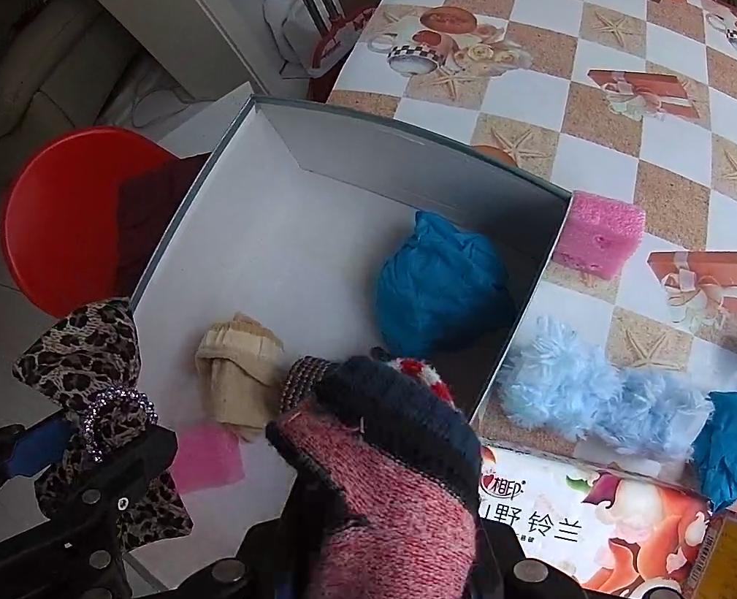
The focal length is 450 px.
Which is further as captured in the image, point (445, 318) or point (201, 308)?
point (201, 308)

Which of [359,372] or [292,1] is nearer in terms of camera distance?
[359,372]

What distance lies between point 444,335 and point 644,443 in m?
0.14

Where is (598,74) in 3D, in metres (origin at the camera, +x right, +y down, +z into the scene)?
(0.196, -0.206, 0.324)

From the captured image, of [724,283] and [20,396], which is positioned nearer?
[724,283]

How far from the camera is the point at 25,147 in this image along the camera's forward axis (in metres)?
0.91

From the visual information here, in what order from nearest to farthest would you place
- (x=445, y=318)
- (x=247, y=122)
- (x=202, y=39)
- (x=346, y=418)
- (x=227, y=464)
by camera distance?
(x=346, y=418) < (x=445, y=318) < (x=247, y=122) < (x=227, y=464) < (x=202, y=39)

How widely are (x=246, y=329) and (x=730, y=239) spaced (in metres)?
0.37

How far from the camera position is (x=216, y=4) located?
0.80m

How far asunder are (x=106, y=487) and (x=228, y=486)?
19.3 cm

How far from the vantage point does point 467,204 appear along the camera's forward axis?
0.910 ft

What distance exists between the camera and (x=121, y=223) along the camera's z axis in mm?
655

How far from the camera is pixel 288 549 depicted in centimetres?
8.0

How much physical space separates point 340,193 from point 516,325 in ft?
0.64

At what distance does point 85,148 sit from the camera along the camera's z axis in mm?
560

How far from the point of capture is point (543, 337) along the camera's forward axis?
8.94 inches

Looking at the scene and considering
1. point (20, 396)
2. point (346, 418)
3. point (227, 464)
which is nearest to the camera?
point (346, 418)

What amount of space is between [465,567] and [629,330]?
0.837ft

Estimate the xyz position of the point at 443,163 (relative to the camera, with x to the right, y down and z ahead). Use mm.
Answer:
(42, -78, 248)

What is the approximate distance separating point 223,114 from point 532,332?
86.3cm

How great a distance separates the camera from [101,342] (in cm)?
17.0

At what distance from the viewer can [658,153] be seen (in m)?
0.30

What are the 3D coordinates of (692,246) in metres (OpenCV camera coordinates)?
(0.240, -0.050, 0.274)
